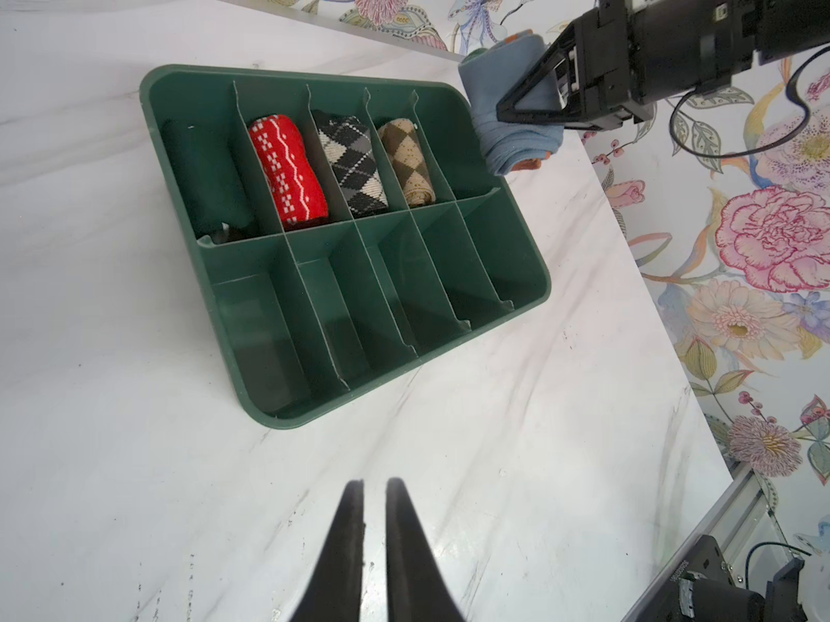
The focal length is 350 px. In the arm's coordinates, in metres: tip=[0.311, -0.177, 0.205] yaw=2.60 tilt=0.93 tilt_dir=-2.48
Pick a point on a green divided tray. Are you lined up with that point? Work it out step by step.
Green divided tray: at (337, 303)
Where the gripper would land, going straight down: (256, 473)
Offset right in the picture ≈ 0.056 m
Offset up in the picture ≈ 0.133 m
Picture right, in the arm's axes = (cos(yaw), sin(yaw)) = (cos(2.60), sin(2.60)) = (-0.857, 0.516)
Picture up, in the arm's axes = (-sin(yaw), cos(yaw)) = (-0.516, -0.857)
Move = offset right * picture right + offset up * picture up = 0.056 * (-0.857, 0.516) + 0.133 * (-0.516, -0.857) = (-0.117, -0.085) m
Target = tip + move = (0.311, -0.177) + (-0.117, -0.085) = (0.194, -0.262) m
Distance to move = sqrt((-0.117)^2 + (-0.085)^2) = 0.145 m
Lined up (within 0.02 m)? 0.145 >= 0.02, so no
